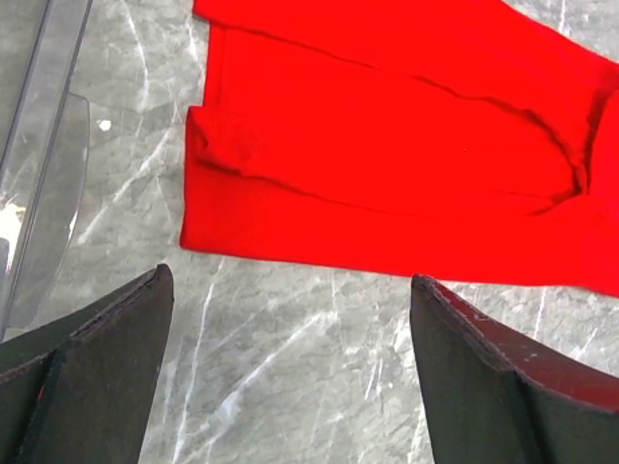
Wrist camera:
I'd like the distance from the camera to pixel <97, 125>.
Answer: About 0.289 m from the camera.
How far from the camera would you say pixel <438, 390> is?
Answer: The camera is 0.118 m from pixel <438, 390>.
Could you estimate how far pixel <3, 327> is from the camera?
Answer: Roughly 0.263 m from the viewpoint.
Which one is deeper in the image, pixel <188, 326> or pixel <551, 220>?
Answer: Looks like pixel <551, 220>.
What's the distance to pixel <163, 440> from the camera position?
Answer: The camera is 0.299 m from pixel <163, 440>.
